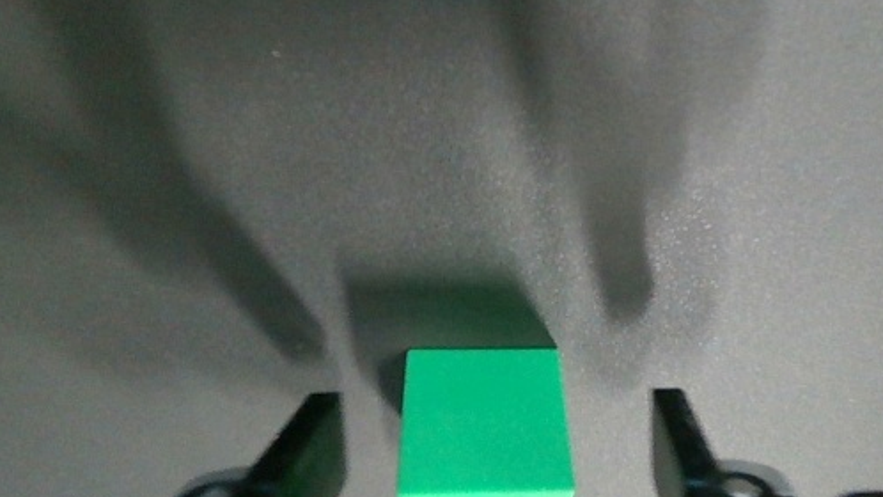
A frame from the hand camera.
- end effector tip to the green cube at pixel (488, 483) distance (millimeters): 29
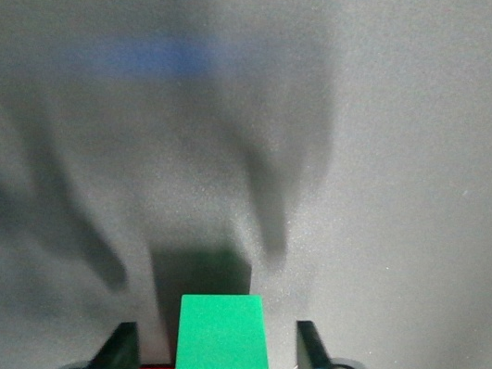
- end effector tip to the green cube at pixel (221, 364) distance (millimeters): 44
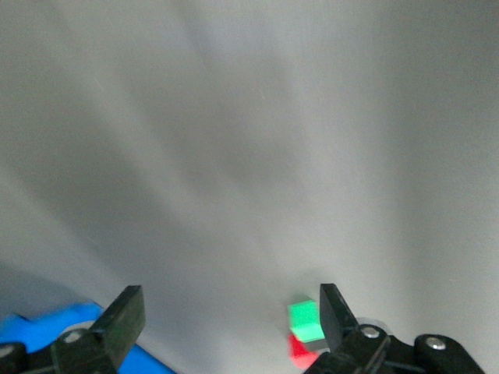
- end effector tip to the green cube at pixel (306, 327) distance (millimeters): 262
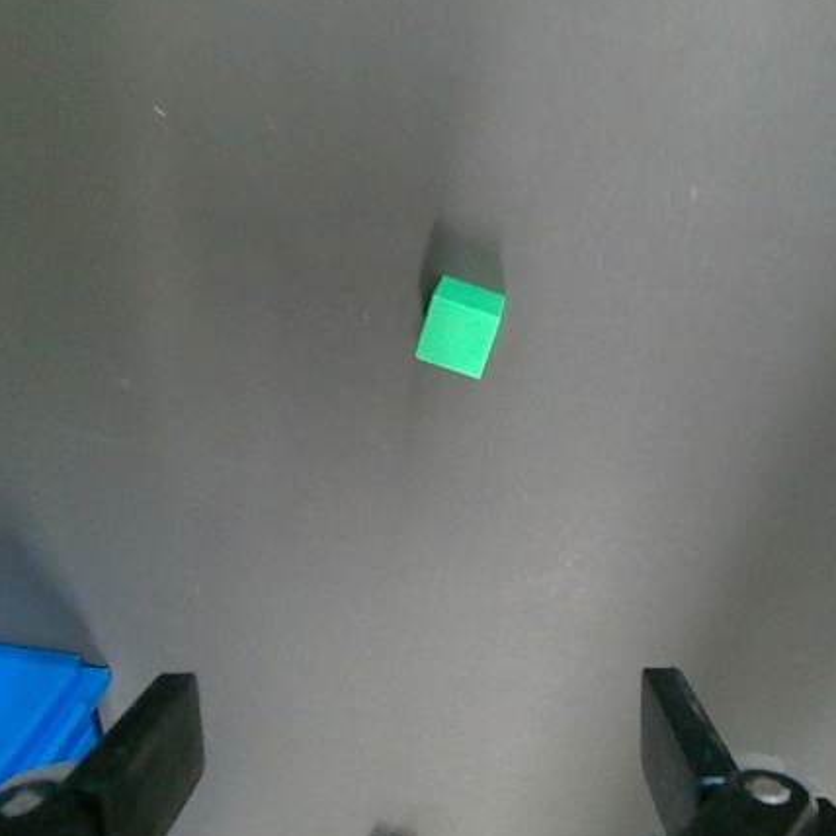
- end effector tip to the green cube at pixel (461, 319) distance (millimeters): 242
